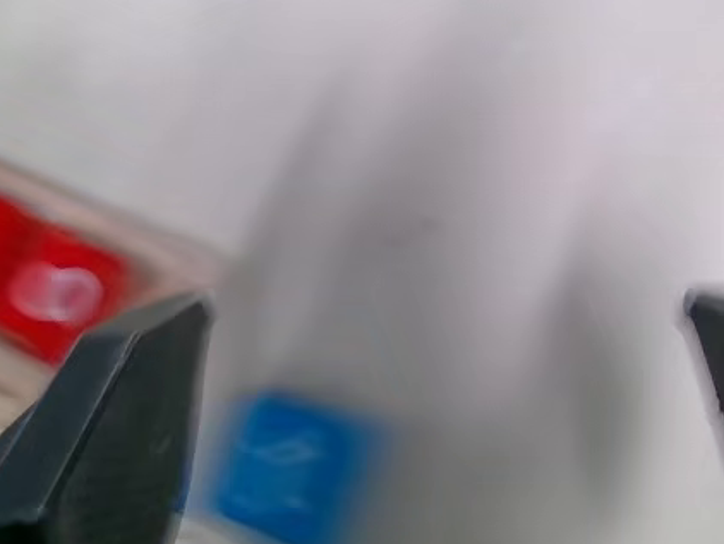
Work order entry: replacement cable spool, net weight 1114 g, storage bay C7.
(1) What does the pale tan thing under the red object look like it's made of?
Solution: It looks like it could be wood or cardboard, though the blur makes it hard to be certain.
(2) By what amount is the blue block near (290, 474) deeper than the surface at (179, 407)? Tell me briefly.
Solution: by 2.2in
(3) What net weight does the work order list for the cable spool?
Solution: The work order lists a net weight of 1114 g.
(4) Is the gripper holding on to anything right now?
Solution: No, there is nothing held between its jaws.
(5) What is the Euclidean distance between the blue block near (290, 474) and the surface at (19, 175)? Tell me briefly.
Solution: Estimated: 4.6in.
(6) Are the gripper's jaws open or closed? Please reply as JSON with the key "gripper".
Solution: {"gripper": "open"}
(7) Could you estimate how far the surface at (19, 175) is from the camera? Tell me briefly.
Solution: Maybe 7.5in.
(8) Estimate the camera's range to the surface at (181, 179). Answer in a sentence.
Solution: It's 7.3in away.
